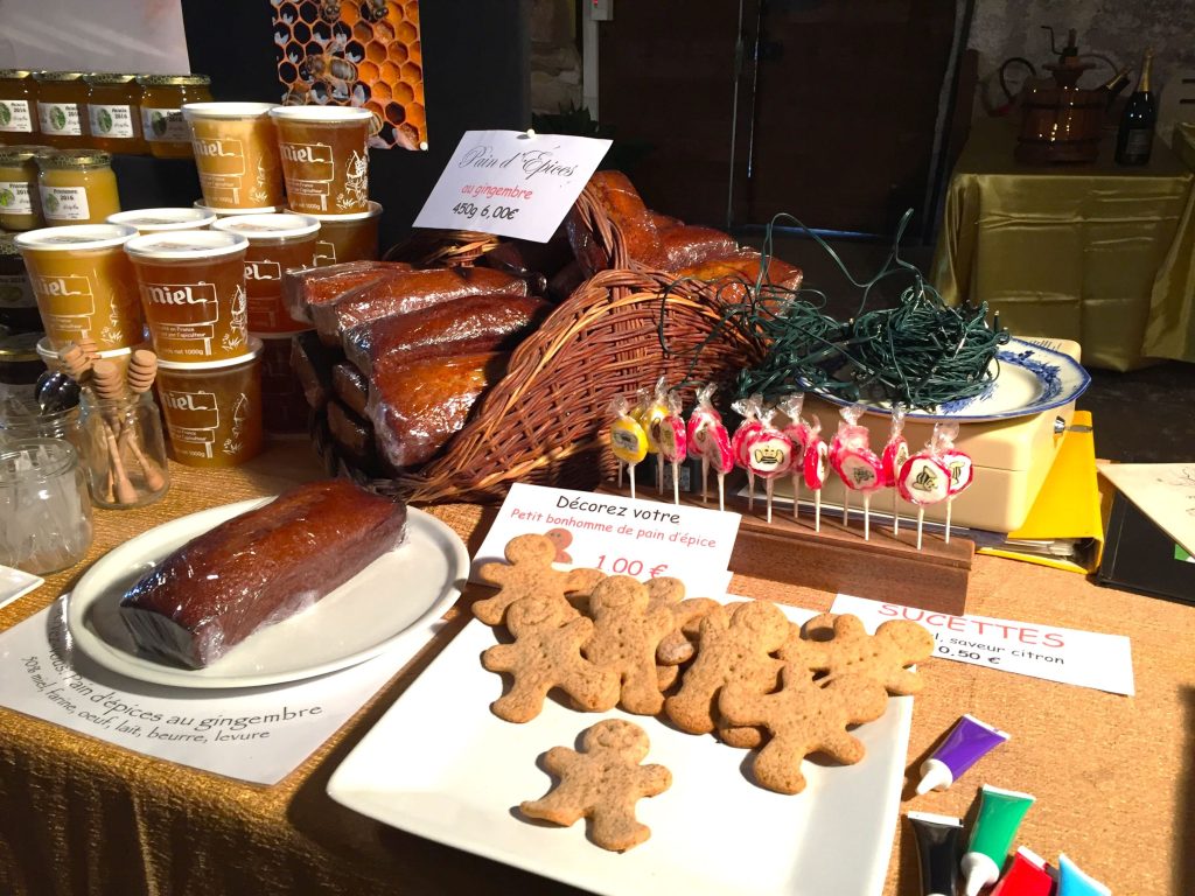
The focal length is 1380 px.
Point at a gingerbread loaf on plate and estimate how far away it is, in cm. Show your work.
Pixel: (258, 569)
Edges: (132, 635), (397, 501)
Size in the image = sqrt((397 - 132)**2 + (635 - 501)**2) = 297 px
Physical size ~ 18.8 cm
Distance = focal length * physical size / size in the image = 1380 * 18.8 / 297 = 87.4 cm
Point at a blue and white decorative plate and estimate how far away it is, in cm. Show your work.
Pixel: (1010, 387)
Edges: (822, 397), (1087, 373)
Size in the image = sqrt((1087 - 822)**2 + (397 - 373)**2) = 266 px
Physical size ~ 19.6 cm
Distance = focal length * physical size / size in the image = 1380 * 19.6 / 266 = 101.7 cm
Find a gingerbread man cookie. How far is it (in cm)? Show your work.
Pixel: (803, 722)
Edges: (727, 720), (887, 701)
Size in the image = sqrt((887 - 727)**2 + (720 - 701)**2) = 161 px
Physical size ~ 9.1 cm
Distance = focal length * physical size / size in the image = 1380 * 9.1 / 161 = 78.0 cm
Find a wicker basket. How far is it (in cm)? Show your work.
Pixel: (579, 389)
Edges: (410, 499), (711, 292)
Size in the image = sqrt((711 - 410)**2 + (499 - 292)**2) = 365 px
Physical size ~ 28.1 cm
Distance = focal length * physical size / size in the image = 1380 * 28.1 / 365 = 106.2 cm
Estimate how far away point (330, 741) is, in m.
0.811
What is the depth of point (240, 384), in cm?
114.6
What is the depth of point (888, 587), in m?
0.936
